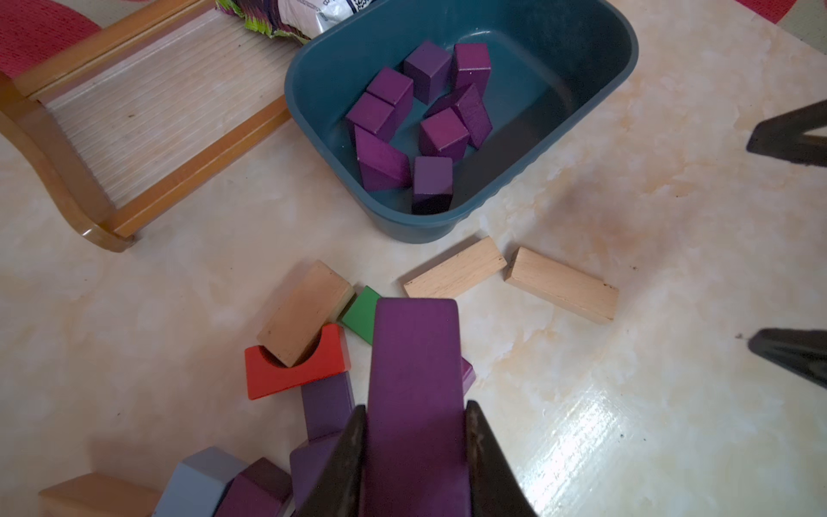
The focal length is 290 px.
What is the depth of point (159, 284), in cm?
21.8
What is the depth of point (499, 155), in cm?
25.4
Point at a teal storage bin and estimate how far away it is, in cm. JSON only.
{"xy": [561, 45], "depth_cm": 25.9}
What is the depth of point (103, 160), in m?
0.248
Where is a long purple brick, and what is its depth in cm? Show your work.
Position in the image: (415, 480)
Edge pixels: (368, 407), (463, 407)
Size in the image = 463 - 368 = 95 px
Physical size ≈ 2.8 cm
Depth = focal length · physical size / size in the image = 290 · 2.8 / 95 = 8.5 cm
